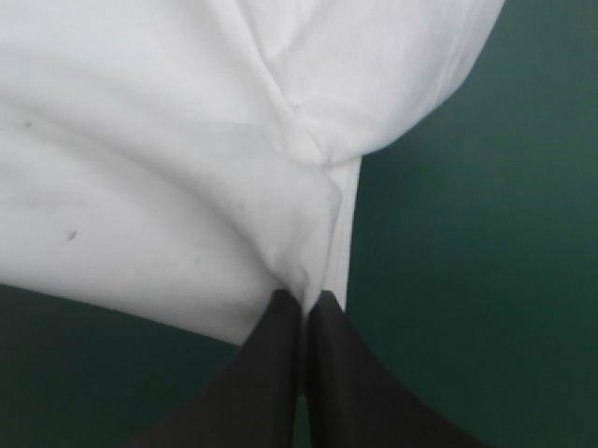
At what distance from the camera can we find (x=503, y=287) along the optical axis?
0.643 ft

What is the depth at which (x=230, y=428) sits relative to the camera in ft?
0.206

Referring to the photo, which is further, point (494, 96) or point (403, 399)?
point (494, 96)

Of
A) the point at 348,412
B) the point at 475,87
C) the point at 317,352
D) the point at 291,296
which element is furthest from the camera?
the point at 475,87

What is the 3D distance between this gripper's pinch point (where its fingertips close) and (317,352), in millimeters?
31

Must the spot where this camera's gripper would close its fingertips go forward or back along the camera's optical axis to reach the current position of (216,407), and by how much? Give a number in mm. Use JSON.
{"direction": "back", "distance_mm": 53}

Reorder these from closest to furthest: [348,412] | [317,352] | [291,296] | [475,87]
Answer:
[348,412], [317,352], [291,296], [475,87]

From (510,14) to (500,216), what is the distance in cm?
7.7

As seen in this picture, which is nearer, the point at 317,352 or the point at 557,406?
the point at 317,352

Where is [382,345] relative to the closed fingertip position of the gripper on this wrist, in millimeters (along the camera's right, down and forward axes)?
(36, 31, 82)

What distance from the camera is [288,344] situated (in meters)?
0.091

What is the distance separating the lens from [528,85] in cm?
17.6

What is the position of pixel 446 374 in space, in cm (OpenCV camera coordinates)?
(6.6, 7.7, 20.6)

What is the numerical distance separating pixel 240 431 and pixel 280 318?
3.9 centimetres

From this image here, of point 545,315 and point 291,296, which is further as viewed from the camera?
point 545,315

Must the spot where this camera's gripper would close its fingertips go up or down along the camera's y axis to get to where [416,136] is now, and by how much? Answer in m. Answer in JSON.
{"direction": "up", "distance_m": 0.058}

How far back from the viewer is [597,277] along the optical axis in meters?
0.193

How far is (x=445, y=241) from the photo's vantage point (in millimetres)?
193

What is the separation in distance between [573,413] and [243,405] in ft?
0.653

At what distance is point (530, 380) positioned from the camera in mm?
204

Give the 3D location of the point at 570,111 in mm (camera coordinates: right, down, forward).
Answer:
(104, -35, 178)

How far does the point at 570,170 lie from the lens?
0.600 ft

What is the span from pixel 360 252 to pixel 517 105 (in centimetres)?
8.4

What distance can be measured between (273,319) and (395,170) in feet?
0.342

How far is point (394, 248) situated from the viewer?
0.195 meters

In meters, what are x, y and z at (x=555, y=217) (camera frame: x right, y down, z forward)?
(0.104, 0.006, 0.188)
